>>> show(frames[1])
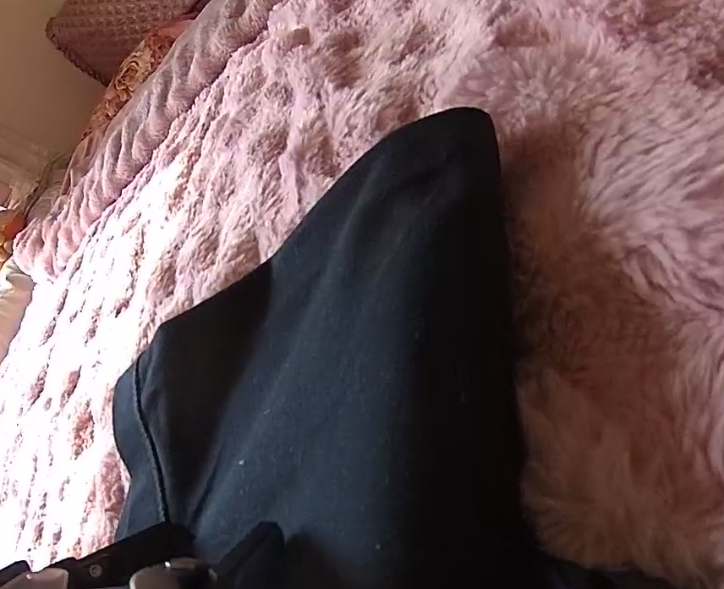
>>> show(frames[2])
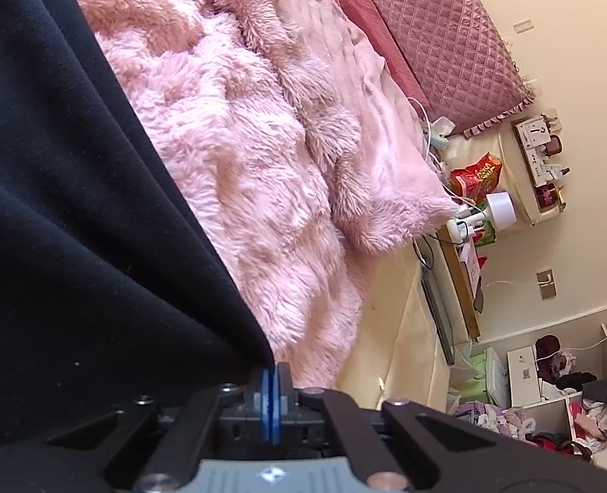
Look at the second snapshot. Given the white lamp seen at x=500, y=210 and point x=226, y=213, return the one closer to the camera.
point x=226, y=213

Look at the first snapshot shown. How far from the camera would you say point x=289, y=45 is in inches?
20 inches

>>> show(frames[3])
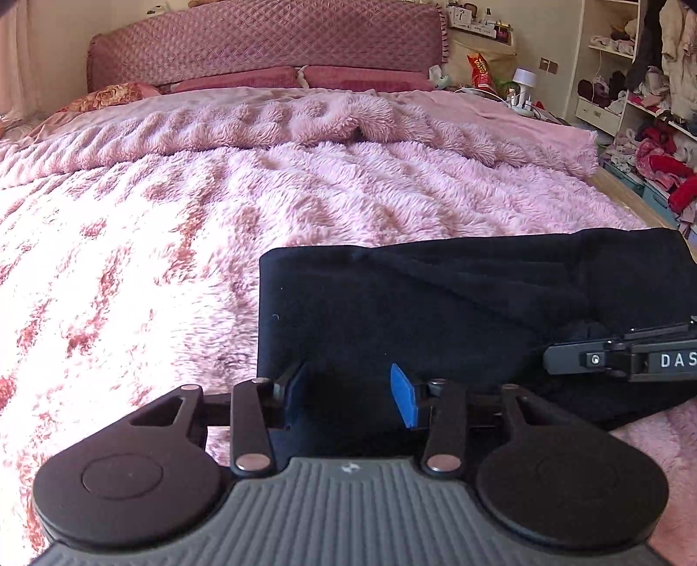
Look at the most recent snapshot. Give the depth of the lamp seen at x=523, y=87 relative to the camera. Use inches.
40 inches

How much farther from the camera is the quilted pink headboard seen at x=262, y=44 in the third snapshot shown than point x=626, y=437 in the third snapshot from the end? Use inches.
43 inches

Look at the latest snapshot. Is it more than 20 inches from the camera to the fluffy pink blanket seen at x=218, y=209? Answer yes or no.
no

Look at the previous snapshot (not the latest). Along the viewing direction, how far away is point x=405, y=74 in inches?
48 inches

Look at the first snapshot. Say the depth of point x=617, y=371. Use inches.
5 inches

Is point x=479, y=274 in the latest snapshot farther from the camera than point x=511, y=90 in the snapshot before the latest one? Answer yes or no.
no

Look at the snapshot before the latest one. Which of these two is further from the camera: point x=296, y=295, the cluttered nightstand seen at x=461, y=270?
the cluttered nightstand seen at x=461, y=270

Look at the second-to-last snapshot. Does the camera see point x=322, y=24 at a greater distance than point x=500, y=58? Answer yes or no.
no

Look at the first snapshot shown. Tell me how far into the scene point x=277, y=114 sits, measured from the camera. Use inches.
17 inches

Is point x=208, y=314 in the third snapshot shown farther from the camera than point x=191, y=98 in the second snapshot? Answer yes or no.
no

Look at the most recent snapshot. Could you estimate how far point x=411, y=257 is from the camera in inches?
9 inches

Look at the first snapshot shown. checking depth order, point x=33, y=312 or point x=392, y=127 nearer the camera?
point x=392, y=127

